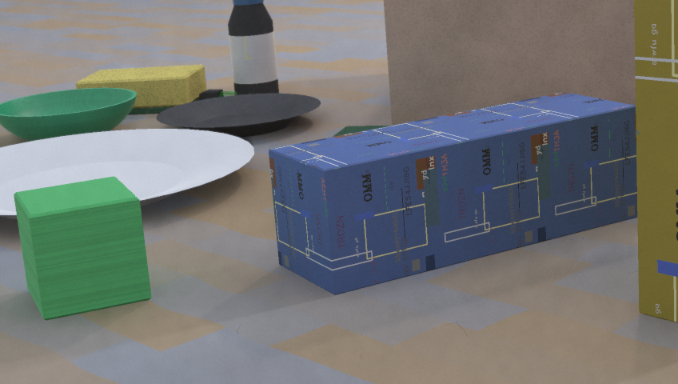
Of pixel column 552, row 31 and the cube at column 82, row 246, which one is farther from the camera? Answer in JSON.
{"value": "pixel column 552, row 31"}

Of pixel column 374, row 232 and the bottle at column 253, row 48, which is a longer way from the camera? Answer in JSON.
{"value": "bottle at column 253, row 48"}

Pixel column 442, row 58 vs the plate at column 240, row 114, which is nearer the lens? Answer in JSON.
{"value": "pixel column 442, row 58"}

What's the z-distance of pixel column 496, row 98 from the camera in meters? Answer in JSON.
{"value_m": 0.896}

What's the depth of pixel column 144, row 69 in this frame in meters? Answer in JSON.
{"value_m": 1.231}

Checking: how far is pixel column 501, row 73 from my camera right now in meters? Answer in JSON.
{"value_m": 0.890}

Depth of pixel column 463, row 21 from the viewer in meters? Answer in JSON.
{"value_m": 0.886}

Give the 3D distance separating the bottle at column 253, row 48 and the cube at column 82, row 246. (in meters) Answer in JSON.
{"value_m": 0.587}

